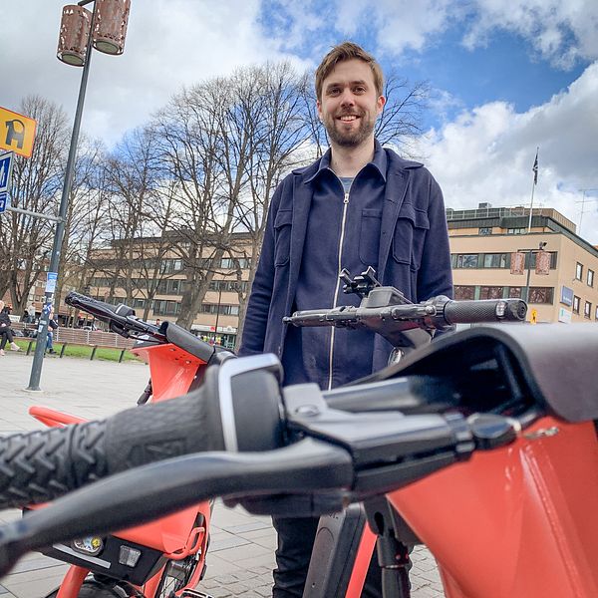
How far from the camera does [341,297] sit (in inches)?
89.0

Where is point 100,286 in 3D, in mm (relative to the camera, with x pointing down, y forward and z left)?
(-1101, 55781, 17575)

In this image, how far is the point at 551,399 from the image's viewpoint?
58 centimetres

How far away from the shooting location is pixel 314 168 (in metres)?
2.46

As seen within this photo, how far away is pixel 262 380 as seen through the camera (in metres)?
0.54

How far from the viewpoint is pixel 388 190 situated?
7.45ft

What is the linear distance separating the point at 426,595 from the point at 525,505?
11.8ft

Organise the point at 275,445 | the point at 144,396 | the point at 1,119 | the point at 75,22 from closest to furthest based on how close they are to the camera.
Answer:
the point at 275,445 → the point at 144,396 → the point at 1,119 → the point at 75,22

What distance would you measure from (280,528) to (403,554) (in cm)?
124

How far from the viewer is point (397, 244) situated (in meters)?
2.23

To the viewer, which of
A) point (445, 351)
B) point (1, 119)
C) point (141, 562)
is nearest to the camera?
point (445, 351)

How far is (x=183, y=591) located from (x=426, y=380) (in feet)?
6.80

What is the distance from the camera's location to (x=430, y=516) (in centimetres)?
70

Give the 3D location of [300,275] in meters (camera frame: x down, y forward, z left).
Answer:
(-0.09, 2.37, -0.01)

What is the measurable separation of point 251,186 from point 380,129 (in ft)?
22.6

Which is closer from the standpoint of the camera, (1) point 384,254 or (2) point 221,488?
(2) point 221,488

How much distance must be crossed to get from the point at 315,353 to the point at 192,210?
85.1 feet

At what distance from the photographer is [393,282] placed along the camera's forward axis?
2.23 meters

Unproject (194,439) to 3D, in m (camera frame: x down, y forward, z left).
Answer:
(0.12, 0.52, 0.09)

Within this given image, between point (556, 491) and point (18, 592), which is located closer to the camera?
point (556, 491)

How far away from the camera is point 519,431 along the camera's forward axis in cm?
55

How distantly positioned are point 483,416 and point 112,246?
35788 millimetres

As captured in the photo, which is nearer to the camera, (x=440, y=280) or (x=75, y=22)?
(x=440, y=280)
